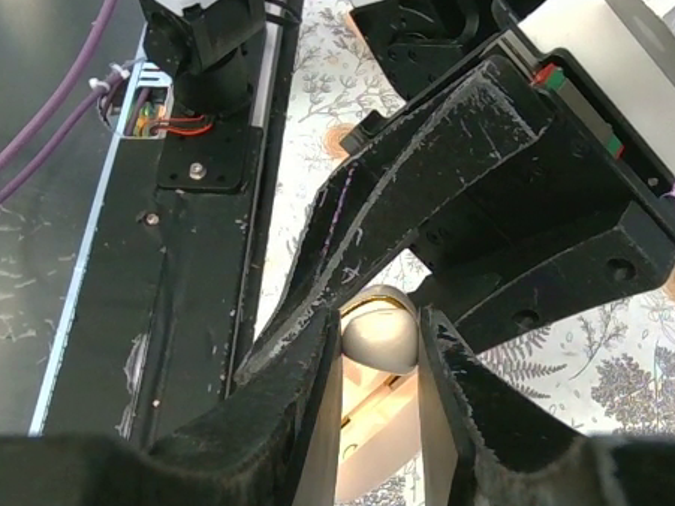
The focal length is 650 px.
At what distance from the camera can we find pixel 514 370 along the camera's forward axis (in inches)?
18.55

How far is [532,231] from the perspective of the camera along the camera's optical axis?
0.188 meters

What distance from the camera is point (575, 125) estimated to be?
155mm

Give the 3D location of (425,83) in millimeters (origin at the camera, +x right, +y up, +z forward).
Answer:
(39, 74, 281)

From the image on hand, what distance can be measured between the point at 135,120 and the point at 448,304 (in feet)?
1.526

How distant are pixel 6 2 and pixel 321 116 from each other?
348 mm

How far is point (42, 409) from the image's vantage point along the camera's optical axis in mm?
469

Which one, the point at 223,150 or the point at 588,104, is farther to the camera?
the point at 223,150

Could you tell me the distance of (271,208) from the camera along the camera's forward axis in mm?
547

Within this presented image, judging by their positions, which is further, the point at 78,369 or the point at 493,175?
the point at 78,369

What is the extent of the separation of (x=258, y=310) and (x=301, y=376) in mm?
404

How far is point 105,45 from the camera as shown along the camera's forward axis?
0.629 meters

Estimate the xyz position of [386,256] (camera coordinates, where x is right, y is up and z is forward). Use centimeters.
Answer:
(1.4, -0.1, 18.3)

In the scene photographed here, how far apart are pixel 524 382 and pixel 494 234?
0.299 m

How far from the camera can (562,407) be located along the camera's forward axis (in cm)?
45.7

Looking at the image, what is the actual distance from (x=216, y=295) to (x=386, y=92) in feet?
0.806

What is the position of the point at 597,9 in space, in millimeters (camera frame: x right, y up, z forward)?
(64, 59, 152)

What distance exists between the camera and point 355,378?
7.00 inches

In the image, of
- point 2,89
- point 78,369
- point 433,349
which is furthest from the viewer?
point 2,89

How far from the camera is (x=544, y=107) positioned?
0.151 meters

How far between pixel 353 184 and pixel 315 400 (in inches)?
4.94

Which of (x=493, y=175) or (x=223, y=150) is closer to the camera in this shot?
(x=493, y=175)

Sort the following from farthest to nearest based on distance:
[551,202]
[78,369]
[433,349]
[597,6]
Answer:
[78,369] > [551,202] > [597,6] > [433,349]
